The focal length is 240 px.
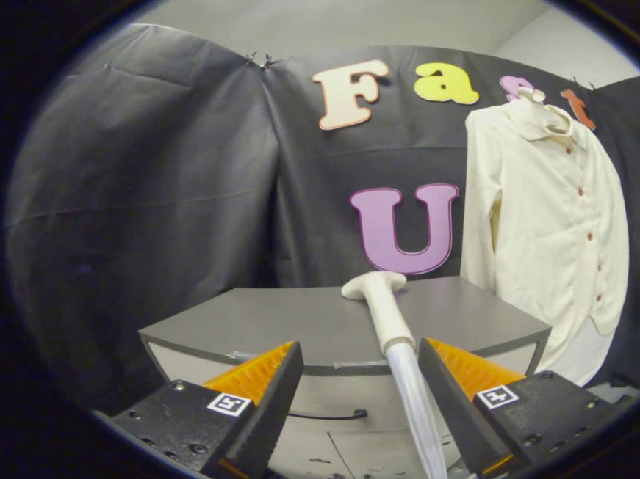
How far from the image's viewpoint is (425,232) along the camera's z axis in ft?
2.148

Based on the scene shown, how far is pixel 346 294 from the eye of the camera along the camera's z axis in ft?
1.297

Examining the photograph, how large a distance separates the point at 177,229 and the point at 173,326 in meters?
0.271

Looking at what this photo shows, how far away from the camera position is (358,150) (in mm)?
681

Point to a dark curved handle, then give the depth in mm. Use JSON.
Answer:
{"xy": [326, 415], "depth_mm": 193}

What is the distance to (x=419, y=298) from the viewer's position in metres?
0.337

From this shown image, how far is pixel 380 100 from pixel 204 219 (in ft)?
2.173

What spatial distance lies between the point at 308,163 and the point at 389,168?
9.80 inches

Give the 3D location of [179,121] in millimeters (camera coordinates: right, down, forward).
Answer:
(-373, -336, 461)

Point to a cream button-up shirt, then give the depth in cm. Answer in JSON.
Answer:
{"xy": [551, 226], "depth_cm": 25.9}

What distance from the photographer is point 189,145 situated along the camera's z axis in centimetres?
49.8

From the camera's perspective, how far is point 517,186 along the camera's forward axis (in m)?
0.281

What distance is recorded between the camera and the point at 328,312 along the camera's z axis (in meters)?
0.330

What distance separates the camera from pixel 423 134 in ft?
2.041

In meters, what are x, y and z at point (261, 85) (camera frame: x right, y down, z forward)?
(-0.251, -0.657, 0.710)

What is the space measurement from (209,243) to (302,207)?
1.026 feet

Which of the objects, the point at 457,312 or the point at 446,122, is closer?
the point at 457,312

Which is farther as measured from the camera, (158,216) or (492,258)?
(158,216)

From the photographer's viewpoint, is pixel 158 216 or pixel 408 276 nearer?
pixel 158 216
